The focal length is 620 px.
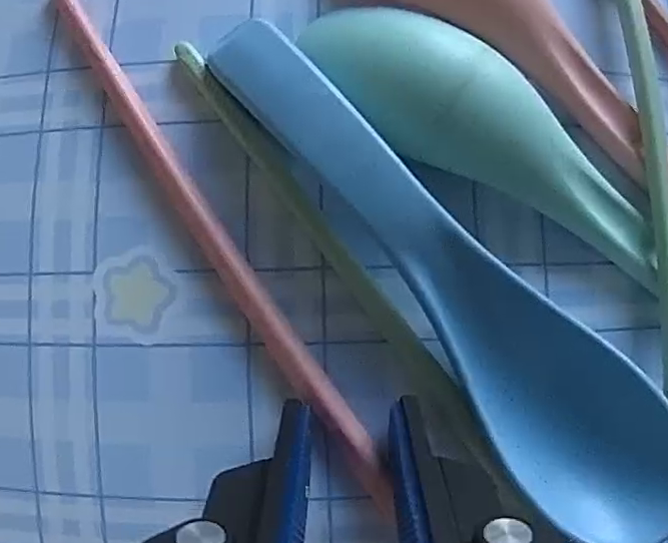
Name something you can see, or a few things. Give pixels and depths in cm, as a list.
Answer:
- green chopstick (643, 78): 13.5 cm
- pink chopstick (186, 199): 13.4 cm

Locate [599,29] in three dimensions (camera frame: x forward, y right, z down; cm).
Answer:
(14.7, 7.2, -6.6)

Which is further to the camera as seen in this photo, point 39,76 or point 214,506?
point 39,76

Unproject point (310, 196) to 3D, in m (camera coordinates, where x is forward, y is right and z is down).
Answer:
(0.137, -0.005, -0.017)

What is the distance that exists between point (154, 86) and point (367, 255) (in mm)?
64

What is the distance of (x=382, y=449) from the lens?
13.0 centimetres

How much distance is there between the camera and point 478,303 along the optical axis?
124 millimetres

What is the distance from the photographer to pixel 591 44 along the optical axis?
5.77 inches

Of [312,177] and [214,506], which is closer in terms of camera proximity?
[214,506]

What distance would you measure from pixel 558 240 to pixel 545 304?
24 millimetres

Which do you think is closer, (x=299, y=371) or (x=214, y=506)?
(x=214, y=506)

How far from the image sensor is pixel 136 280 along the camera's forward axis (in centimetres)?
13.2

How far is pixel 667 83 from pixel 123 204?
0.474ft

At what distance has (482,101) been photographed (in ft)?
0.412

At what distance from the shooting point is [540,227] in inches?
5.48

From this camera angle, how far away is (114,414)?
12.8cm

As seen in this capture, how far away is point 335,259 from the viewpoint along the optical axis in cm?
13.5

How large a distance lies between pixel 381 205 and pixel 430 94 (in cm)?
2.6
